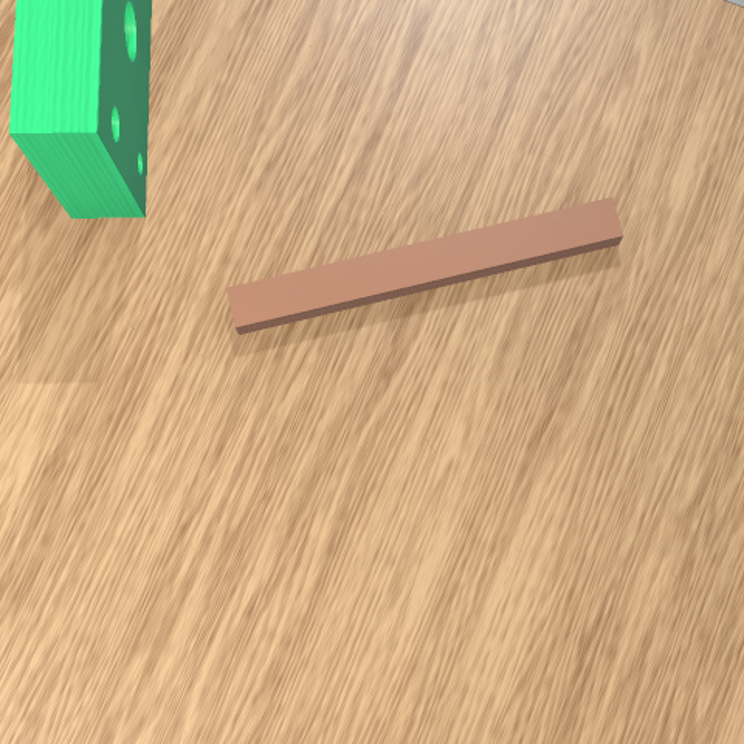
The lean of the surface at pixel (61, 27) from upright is 90 degrees.
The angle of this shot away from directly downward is 13 degrees.
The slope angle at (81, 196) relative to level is 90 degrees.
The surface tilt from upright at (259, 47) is 90 degrees.
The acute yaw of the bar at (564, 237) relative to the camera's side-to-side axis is 14 degrees.
